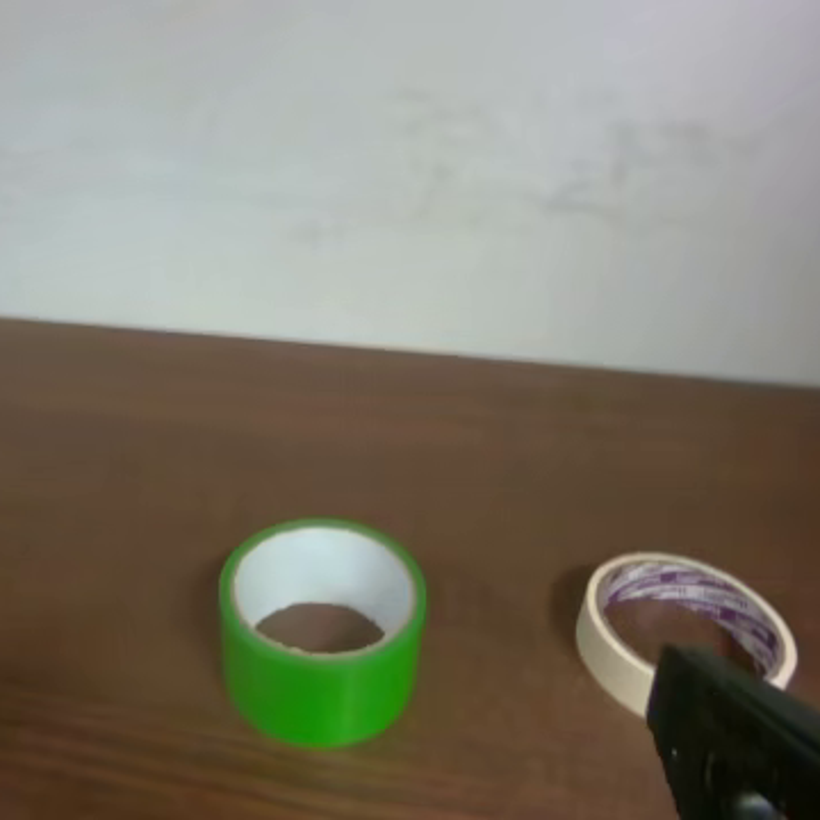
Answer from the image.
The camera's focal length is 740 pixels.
- With the least rotation, the arm should get the white tape roll @ [643, 577] off the edge of the image. Should the camera yaw left or right?
Options: right | left
- left
- What sign is the white tape roll @ [643, 577]'s horizontal offset from centre if leftward counts as positive, negative or positive?
Options: negative | positive
- negative
